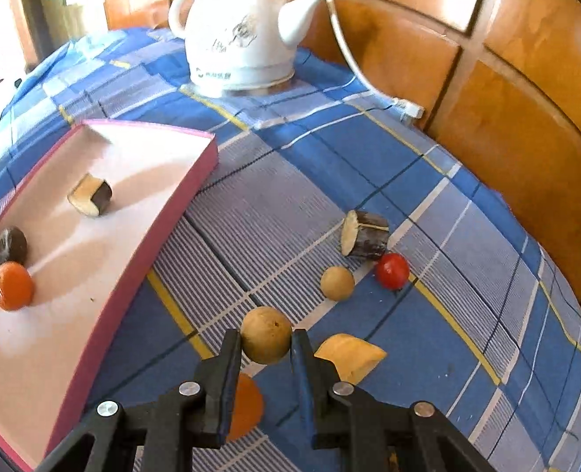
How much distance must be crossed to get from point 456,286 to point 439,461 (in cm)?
19.9

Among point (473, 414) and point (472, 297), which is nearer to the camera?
point (473, 414)

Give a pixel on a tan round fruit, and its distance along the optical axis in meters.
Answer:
(266, 334), 0.113 meters

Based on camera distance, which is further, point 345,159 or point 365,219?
point 345,159

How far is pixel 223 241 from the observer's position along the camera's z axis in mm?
195

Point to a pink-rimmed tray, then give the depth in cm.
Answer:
[187, 185], 19.3 cm

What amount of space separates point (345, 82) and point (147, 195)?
0.345 m

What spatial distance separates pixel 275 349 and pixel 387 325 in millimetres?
106

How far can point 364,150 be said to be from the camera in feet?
0.913

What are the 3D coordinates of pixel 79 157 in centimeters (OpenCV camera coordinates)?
(-23.4, -9.7, 23.0)

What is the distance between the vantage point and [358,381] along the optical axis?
0.143m

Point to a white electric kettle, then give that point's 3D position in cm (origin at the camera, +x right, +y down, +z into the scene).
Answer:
[242, 35], at (-4.7, -23.1, 24.5)

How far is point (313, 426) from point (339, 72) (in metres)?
0.466

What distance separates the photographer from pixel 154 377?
0.445 ft

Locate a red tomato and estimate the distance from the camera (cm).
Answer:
(392,270), 18.4 cm

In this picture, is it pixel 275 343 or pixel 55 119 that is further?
pixel 55 119

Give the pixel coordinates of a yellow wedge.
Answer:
(352, 355)

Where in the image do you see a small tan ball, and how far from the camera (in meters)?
(337, 282), 0.174 meters

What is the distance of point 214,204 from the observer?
0.696ft

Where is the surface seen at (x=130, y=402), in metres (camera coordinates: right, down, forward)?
(-0.098, 0.102, 0.123)

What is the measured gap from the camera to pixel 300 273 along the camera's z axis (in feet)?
0.633

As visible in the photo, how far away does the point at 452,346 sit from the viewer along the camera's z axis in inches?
6.97

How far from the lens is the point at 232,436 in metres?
0.109
